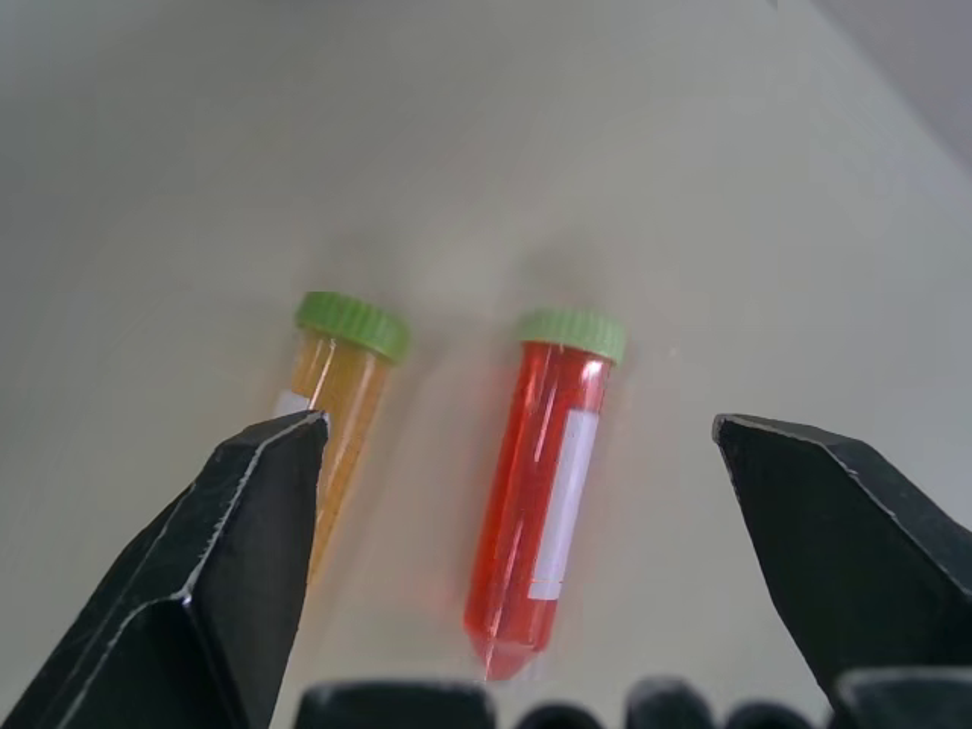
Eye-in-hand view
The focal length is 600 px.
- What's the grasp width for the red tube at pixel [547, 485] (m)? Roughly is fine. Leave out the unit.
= 0.03
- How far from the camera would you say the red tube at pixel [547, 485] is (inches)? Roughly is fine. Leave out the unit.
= 7
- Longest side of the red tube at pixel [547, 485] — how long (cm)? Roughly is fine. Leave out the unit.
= 12
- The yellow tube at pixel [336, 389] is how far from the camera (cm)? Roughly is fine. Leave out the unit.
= 18
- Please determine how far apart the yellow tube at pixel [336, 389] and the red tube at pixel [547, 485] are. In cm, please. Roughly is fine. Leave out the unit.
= 7
